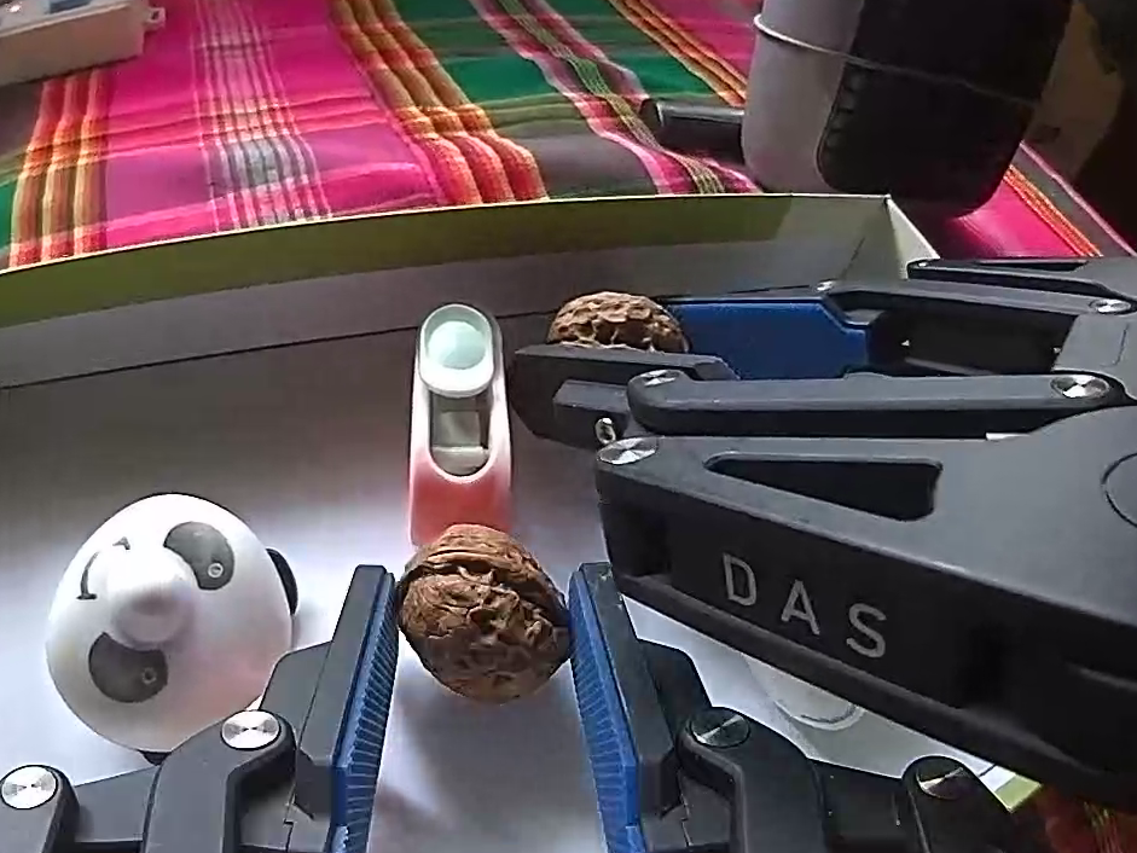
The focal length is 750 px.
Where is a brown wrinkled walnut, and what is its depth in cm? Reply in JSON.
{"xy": [483, 620], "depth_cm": 10.6}
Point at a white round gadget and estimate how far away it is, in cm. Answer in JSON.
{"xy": [175, 603], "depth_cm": 10.7}
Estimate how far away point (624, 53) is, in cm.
29.8
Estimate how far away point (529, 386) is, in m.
0.15
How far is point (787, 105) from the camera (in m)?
0.20
